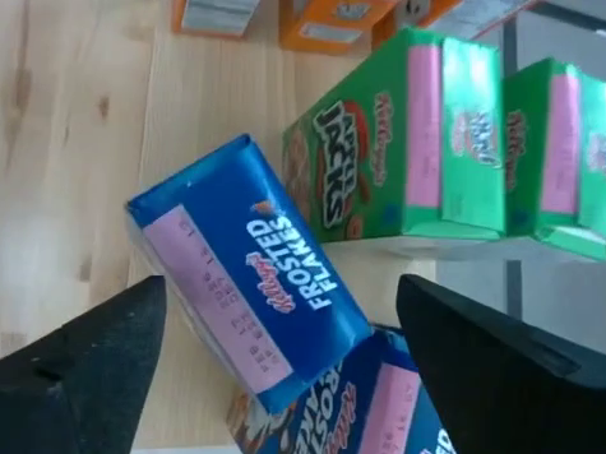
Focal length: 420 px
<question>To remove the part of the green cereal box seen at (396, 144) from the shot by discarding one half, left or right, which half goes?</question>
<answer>Right.</answer>
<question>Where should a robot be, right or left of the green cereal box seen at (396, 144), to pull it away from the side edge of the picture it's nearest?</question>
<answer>Left.</answer>
